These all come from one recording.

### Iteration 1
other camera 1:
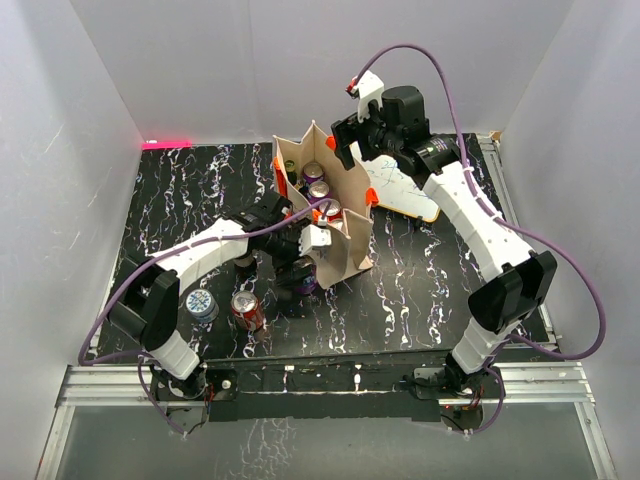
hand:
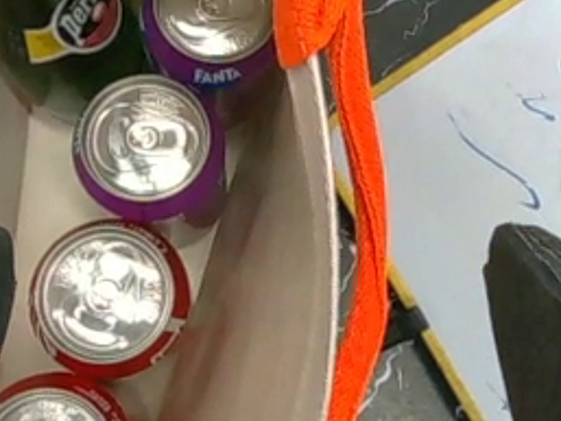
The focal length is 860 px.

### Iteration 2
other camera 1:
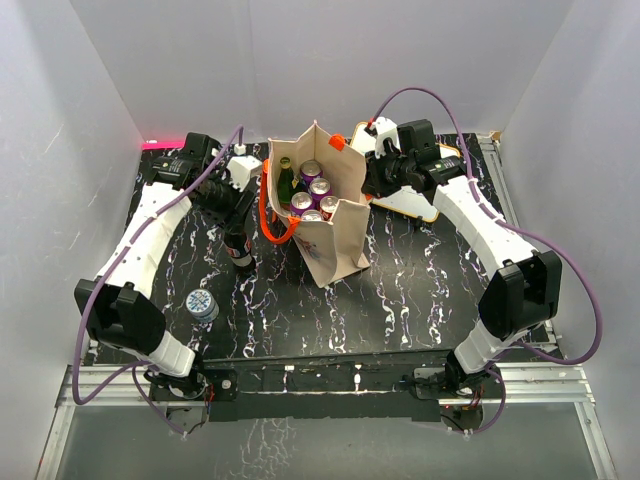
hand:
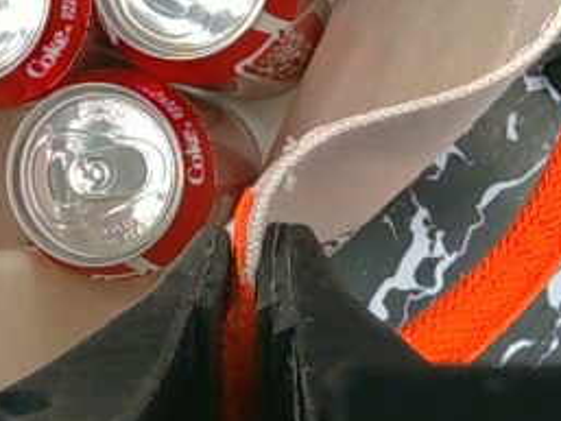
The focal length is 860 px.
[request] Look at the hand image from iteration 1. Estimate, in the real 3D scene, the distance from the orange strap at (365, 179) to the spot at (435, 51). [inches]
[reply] Approximately 7.1 inches.
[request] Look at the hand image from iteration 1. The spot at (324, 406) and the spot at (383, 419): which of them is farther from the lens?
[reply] The spot at (383, 419).
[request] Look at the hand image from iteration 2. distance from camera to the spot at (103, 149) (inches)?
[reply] Approximately 10.0 inches.
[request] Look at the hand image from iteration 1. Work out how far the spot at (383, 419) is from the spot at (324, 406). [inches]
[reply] Approximately 10.5 inches.
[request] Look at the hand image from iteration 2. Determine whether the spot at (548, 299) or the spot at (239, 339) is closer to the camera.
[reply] The spot at (239, 339).
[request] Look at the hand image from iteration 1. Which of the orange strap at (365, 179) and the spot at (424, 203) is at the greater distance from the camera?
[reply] The spot at (424, 203).
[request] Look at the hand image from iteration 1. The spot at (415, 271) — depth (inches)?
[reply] Approximately 17.2 inches.
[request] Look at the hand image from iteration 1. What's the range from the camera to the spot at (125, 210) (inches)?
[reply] Approximately 14.2 inches.
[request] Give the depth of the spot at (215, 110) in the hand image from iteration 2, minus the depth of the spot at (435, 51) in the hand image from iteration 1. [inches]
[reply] -5.1 inches.
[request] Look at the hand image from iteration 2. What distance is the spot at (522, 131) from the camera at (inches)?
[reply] Approximately 13.4 inches.
